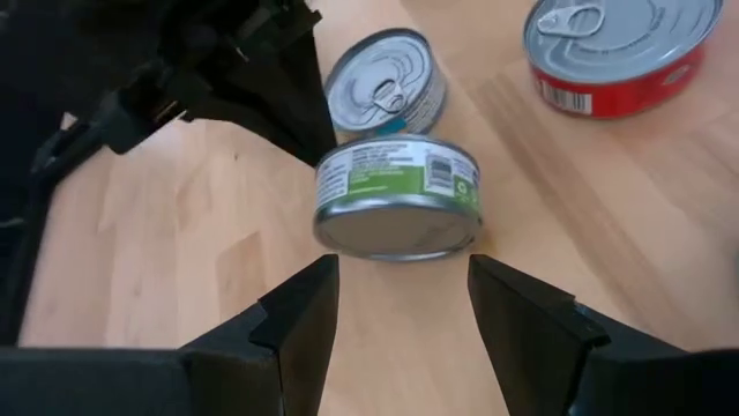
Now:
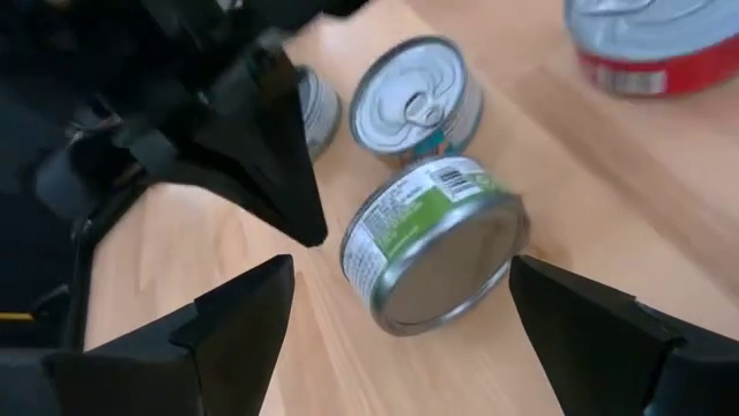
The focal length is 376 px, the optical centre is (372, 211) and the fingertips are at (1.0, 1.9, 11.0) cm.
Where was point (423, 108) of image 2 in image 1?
[390, 94]
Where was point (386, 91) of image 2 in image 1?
[360, 73]
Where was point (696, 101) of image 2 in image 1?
[616, 124]
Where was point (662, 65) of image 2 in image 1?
[591, 89]
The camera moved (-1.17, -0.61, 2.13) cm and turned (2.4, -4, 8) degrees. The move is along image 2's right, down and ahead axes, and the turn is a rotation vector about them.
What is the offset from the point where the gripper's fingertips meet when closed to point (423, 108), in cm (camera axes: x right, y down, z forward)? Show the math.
Same point in image 1: (390, 94)
Lens distortion: small
With the camera's turn undone = (390, 94) rotated by (-2.4, 4, -8) degrees = (401, 107)
Disparity in x = 401 − 423 = -22 px
Pixels from centre = 401 − 372 = 29 px
Depth = (focal length × move right − pixels from centre × move ahead) ÷ disparity = (376 × (-1.17) − 29 × 2.13) ÷ (-22) = (-439.92 − 61.77) ÷ (-22) = -501.69 ÷ (-22) = 22.8 cm
Right of the camera = (x − centre x) × depth ÷ focal length = (423 − 372) × 22.8 ÷ 376 = 3.1 cm
Down from the camera = (y − centre y) × depth ÷ focal length = (108 − 211) × 22.8 ÷ 376 = -6.2 cm
From the fingertips = (right, down, depth) − fingertips = (3.1, -6.2, 22.8) − (1.0, 1.9, 11.0) = (2.1, -8.1, 11.8) cm
If I closed now, would that point be between the fingertips? no
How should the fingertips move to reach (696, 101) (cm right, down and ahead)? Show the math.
Same point in image 1: (616, 124)
Lens distortion: small
With the camera's turn undone = (616, 124) rotated by (-2.4, 4, -8) degrees = (638, 101)
Disparity in x = 638 − 696 = -58 px
Pixels from centre = 638 − 372 = 266 px
Depth = (focal length × move right − pixels from centre × move ahead) ÷ disparity = (376 × (-1.17) − 266 × 2.13) ÷ (-58) = (-439.92 − 566.58) ÷ (-58) = -1006.5 ÷ (-58) = 17.4 cm
Right of the camera ≈ 15.3 cm
Down from the camera ≈ -5.2 cm
From the fingertips = (right, down, depth) − fingertips = (15.3, -5.2, 17.4) − (1.0, 1.9, 11.0) = (14.3, -7.1, 6.4) cm
If I closed now, would that point be between the fingertips? no
